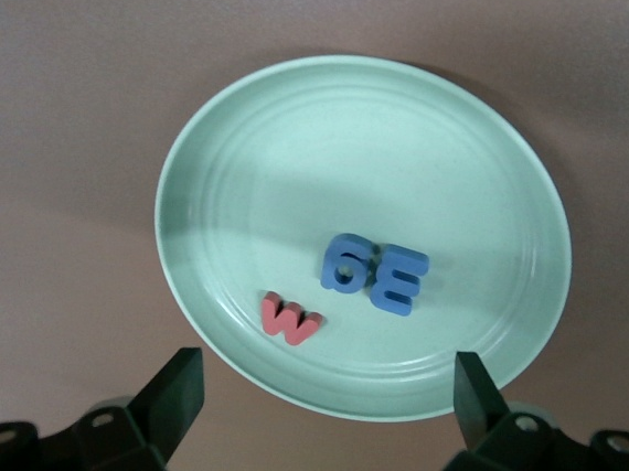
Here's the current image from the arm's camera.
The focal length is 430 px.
1. Please state the horizontal and vertical adjustment that aligns the gripper's axis with the mint-green plate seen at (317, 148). In cm, please.
Just 0.9cm left and 8.8cm up.
2. How far forward must the end effector still travel before its fingertips draw level with the mint-green plate (cm)?
5.0cm forward.
